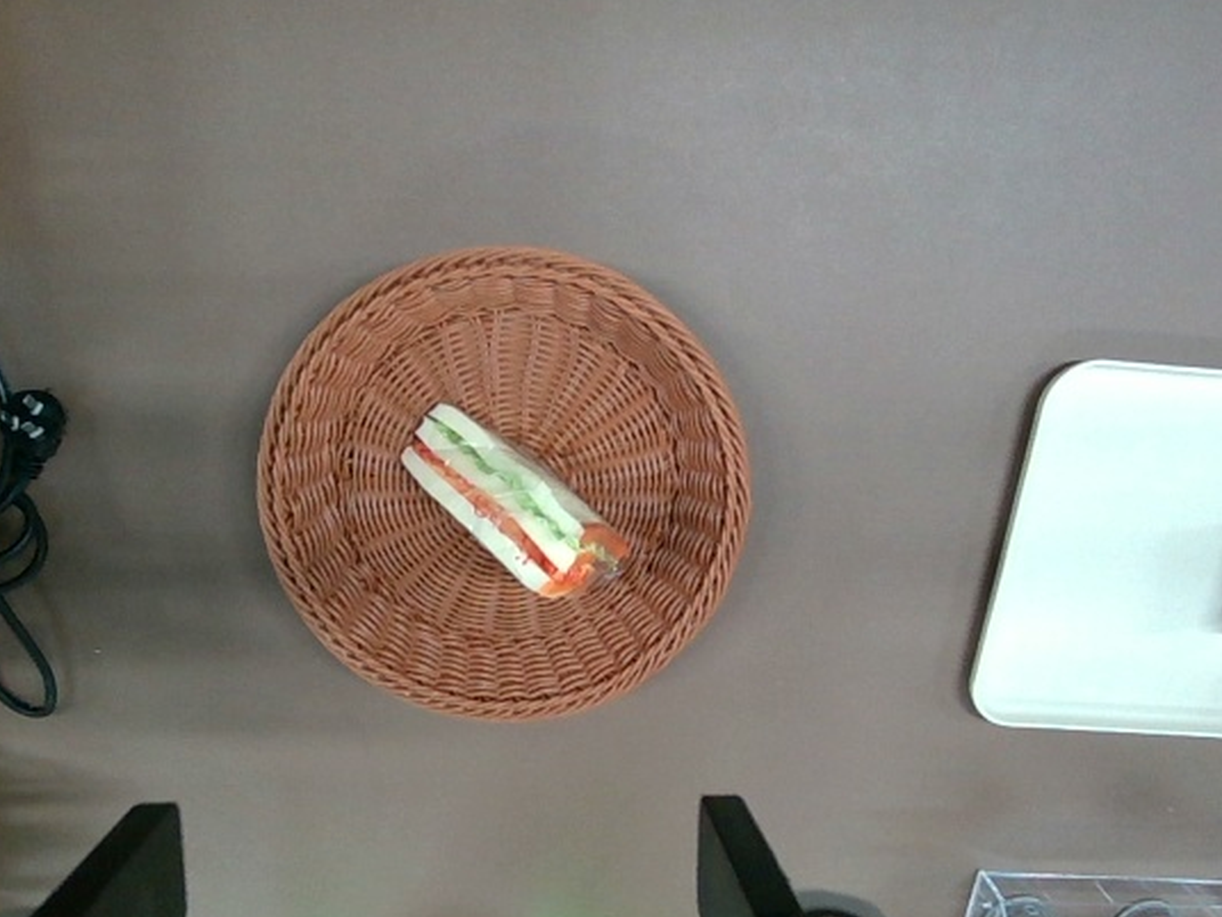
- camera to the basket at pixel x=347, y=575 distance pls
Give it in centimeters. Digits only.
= 57.1
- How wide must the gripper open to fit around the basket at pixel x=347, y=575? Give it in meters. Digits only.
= 0.292
